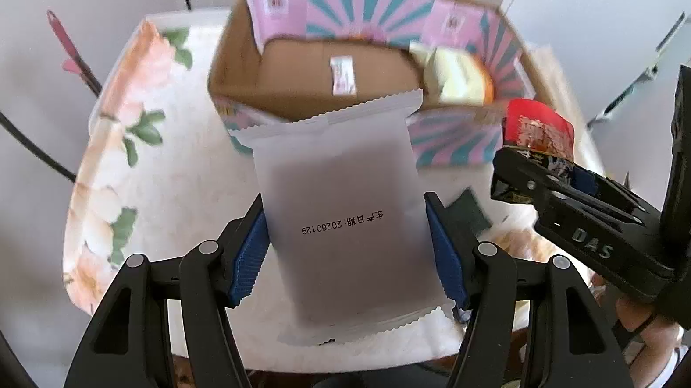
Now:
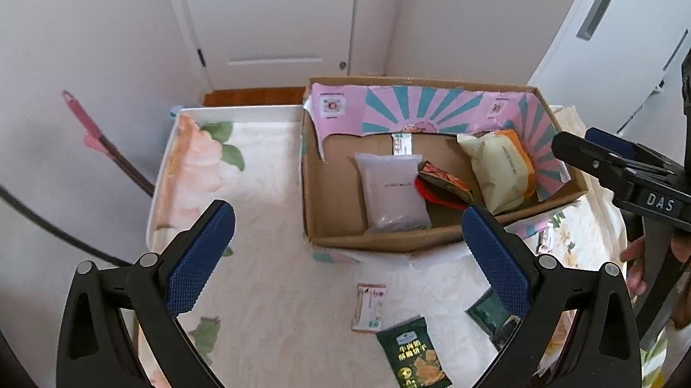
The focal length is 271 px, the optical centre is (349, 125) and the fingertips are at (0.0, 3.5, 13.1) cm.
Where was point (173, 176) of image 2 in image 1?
[126, 72]
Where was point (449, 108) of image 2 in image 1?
[397, 14]
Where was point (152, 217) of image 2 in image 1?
[98, 107]
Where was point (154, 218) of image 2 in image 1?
[100, 106]
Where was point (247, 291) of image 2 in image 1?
[167, 180]
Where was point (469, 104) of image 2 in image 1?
[419, 12]
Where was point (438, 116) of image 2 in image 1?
[386, 22]
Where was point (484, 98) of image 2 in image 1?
[435, 7]
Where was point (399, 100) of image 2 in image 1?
out of view
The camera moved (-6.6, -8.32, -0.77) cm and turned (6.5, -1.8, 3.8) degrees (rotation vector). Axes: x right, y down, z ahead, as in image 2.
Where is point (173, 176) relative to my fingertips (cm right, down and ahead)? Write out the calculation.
In image 1: (126, 72)
Lens distortion: too large to triangulate
Estimated depth ≈ 28.0 cm
Right of the camera ≈ -21.9 cm
Down from the camera ≈ 6.3 cm
From the fingertips = (right, down, depth) - fingertips = (-21.9, 6.3, 28.0) - (0.0, 3.5, 13.1) = (-21.9, 2.8, 14.9) cm
Between the fingers? no
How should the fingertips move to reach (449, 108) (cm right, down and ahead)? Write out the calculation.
In image 1: (397, 14)
Lens distortion: too large to triangulate
Estimated depth ≈ 32.9 cm
Right of the camera ≈ 12.8 cm
Down from the camera ≈ -2.2 cm
From the fingertips = (right, down, depth) - fingertips = (12.8, -2.2, 32.9) - (0.0, 3.5, 13.1) = (12.8, -5.7, 19.8) cm
Between the fingers? no
